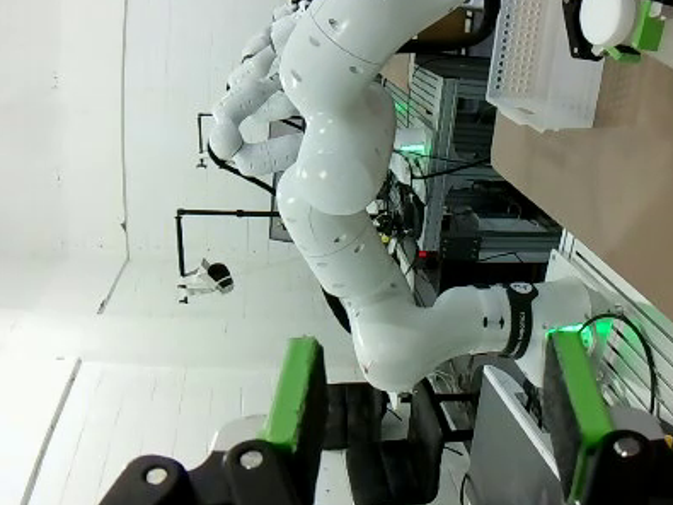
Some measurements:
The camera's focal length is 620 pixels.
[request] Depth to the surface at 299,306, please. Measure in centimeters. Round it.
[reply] 500 cm
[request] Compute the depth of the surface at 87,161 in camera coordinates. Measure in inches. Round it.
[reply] 196 in
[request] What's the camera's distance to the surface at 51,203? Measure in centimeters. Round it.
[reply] 505 cm
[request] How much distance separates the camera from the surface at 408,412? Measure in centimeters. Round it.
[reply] 301 cm
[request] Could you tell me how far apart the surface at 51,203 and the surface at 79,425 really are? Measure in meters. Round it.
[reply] 2.36 m
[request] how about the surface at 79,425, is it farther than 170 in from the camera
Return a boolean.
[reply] False
